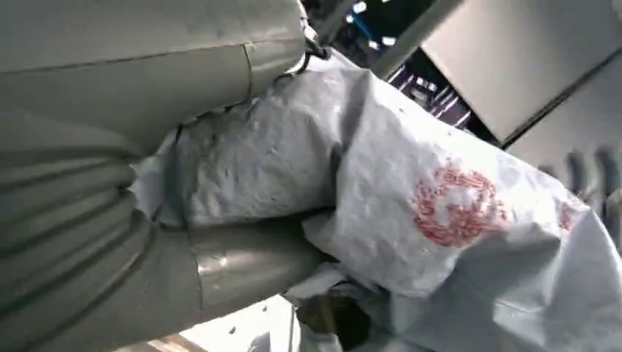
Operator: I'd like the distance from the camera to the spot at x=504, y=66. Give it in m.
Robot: 2.01
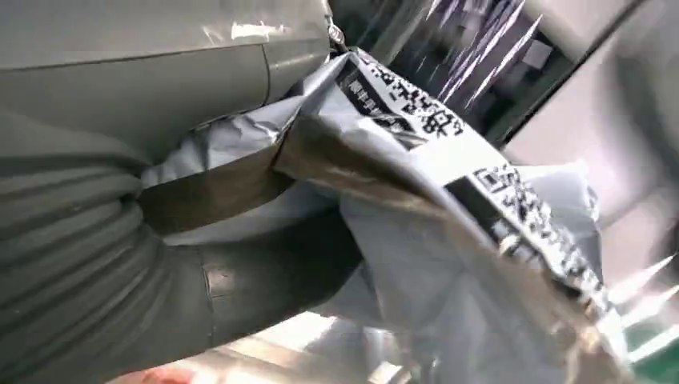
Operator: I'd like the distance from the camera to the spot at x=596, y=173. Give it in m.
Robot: 2.21
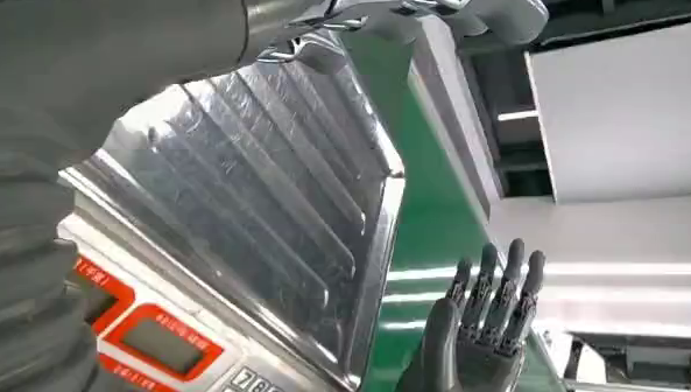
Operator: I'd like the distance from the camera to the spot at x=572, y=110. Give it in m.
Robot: 2.42
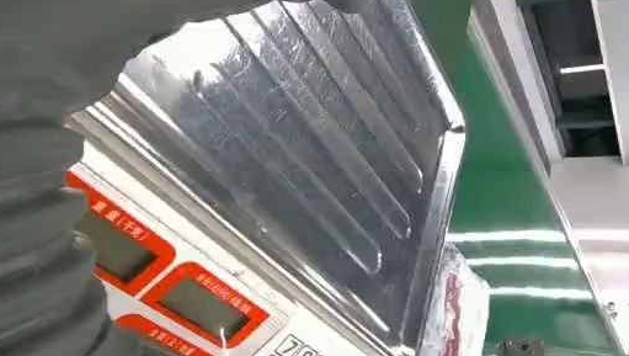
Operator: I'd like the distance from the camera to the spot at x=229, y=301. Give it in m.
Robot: 0.25
